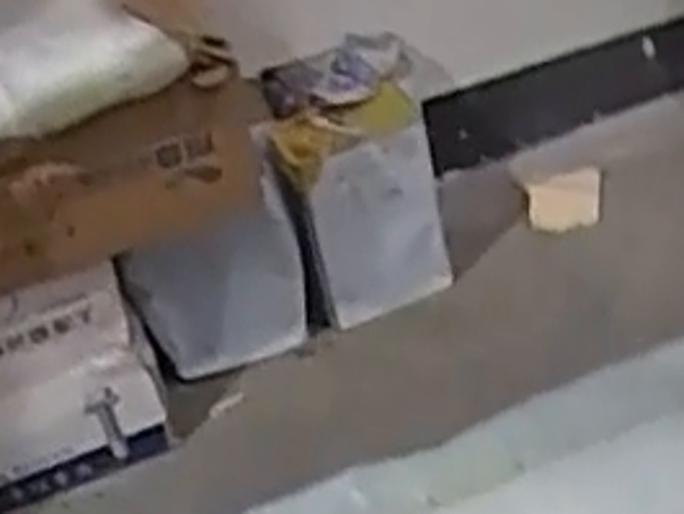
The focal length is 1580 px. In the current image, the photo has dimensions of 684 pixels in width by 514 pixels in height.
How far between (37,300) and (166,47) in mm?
339

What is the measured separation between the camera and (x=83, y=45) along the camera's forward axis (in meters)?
1.500

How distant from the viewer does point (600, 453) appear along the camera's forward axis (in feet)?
2.153

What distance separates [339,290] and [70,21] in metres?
0.550

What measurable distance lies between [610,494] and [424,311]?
135.5cm

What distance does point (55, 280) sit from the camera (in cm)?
170.0

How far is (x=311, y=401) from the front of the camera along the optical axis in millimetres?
1995

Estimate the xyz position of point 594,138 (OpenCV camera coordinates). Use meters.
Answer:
(0.353, -0.166, 2.183)

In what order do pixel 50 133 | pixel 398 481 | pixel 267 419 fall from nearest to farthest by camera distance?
pixel 398 481, pixel 50 133, pixel 267 419

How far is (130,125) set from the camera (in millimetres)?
1590

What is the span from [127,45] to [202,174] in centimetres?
18.8

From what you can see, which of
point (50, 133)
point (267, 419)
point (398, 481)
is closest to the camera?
point (398, 481)

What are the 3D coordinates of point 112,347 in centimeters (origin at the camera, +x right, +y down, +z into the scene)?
(-24.5, 9.7, 176.4)

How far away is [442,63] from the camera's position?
6.992ft

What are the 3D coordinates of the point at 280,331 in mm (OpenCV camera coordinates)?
(-73, 91, 1964)

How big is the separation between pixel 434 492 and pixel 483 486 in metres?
0.020

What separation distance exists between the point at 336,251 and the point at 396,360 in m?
0.167

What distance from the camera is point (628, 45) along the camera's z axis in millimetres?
2087

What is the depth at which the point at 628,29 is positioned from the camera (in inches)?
82.94

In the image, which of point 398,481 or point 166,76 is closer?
point 398,481

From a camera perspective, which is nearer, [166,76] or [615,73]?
[166,76]

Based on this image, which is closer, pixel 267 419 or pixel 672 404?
pixel 672 404

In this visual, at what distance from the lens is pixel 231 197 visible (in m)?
1.686
